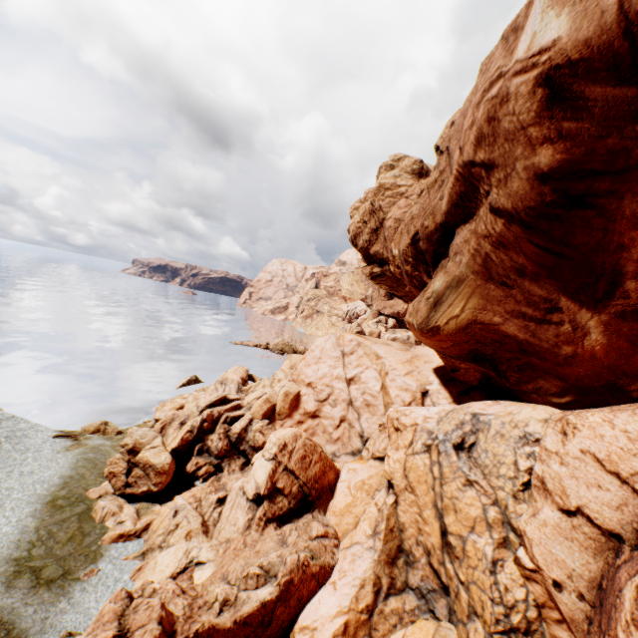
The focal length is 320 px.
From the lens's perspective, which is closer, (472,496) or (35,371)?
(472,496)

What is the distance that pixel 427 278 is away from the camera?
1628 centimetres

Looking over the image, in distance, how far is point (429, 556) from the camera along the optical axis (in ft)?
37.3

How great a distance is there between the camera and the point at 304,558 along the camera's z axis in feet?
39.2

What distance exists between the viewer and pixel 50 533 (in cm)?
1323

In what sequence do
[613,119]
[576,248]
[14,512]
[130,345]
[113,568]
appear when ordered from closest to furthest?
[613,119], [576,248], [113,568], [14,512], [130,345]

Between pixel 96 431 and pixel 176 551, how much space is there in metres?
13.8

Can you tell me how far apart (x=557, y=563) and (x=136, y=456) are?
1824 cm

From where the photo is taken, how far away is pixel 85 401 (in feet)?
90.3

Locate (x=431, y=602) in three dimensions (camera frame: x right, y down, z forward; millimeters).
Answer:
(3947, 9981, 11227)

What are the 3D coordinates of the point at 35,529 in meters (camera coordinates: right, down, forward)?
(-11.72, 8.72, 13.19)

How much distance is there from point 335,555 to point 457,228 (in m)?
13.7

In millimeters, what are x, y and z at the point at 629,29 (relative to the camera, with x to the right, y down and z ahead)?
(6217, -5798, 6387)

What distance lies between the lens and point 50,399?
26.6 m

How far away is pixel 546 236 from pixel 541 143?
2.41 m

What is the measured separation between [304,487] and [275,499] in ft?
4.59

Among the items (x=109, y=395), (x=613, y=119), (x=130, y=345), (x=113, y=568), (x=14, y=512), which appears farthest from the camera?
(x=130, y=345)

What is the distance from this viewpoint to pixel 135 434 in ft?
57.4

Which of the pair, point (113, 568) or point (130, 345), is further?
point (130, 345)

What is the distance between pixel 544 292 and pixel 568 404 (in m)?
3.90

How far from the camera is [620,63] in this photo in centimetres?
671

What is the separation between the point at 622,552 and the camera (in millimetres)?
7320

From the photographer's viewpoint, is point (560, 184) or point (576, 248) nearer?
point (560, 184)
